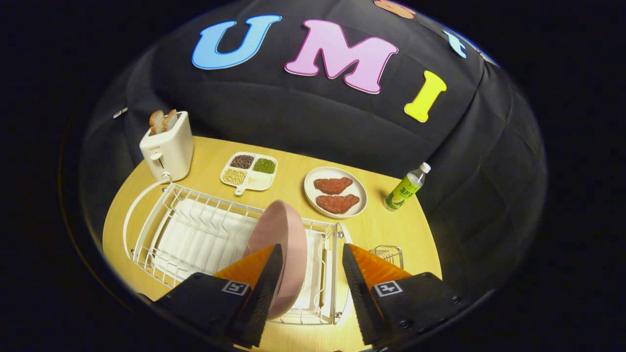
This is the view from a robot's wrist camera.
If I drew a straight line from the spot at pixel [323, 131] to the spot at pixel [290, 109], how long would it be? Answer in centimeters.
About 15.6 centimeters.

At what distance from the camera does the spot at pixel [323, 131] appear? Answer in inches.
Its depth is about 22.5 inches.

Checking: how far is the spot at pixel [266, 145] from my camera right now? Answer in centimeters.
59.5 centimeters.

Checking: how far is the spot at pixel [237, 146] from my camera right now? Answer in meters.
0.524 meters from the camera.

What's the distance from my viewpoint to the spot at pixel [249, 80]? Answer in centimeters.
It's 38.0 centimeters away.

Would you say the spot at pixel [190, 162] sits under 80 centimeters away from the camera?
Yes

